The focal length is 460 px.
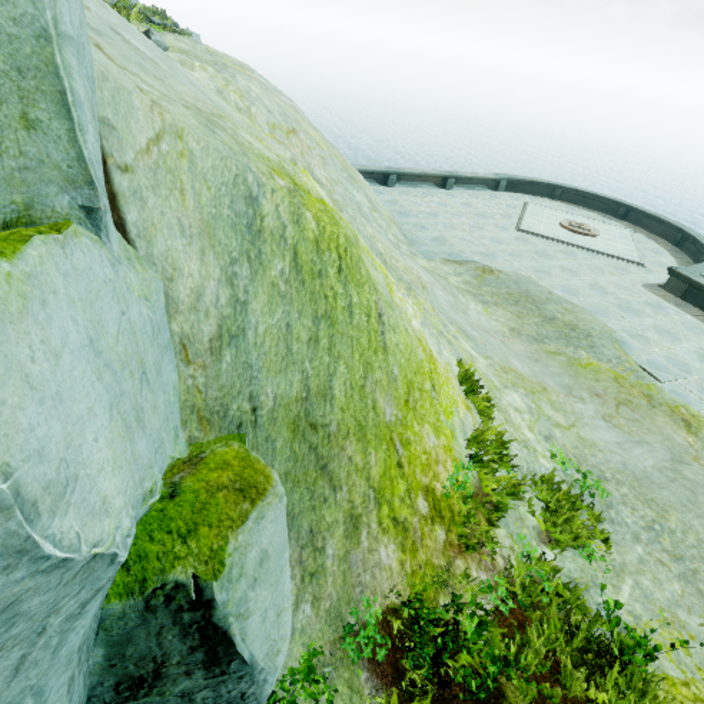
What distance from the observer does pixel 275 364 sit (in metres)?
4.16

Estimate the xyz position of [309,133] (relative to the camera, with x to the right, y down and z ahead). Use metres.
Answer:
(-1.44, -7.33, 15.18)

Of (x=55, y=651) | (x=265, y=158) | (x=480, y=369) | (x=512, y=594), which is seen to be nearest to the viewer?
(x=55, y=651)

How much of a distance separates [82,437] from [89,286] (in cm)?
72

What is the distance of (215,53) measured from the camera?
53.8 feet

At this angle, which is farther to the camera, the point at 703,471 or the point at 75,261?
the point at 703,471

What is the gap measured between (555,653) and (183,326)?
5545mm

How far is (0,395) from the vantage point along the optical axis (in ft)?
4.35

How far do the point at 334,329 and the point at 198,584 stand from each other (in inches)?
104

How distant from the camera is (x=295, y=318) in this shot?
4.21 meters

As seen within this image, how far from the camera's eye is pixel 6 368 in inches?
53.8

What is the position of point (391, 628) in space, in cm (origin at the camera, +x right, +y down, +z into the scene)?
(41, 291, 489)

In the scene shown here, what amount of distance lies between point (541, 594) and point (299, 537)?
11.6ft

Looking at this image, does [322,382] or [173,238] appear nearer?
[173,238]

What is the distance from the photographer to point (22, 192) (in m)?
2.00

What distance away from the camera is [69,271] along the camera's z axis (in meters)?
1.94

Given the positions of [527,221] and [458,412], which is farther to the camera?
[527,221]

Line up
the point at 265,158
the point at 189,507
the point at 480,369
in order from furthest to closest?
1. the point at 480,369
2. the point at 265,158
3. the point at 189,507

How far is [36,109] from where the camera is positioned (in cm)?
201

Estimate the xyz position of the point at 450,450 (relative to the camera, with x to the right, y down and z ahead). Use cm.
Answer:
(129, 130, 617)

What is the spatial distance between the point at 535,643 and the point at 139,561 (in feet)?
15.8

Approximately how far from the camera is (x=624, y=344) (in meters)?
14.1

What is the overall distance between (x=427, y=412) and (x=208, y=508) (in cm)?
380
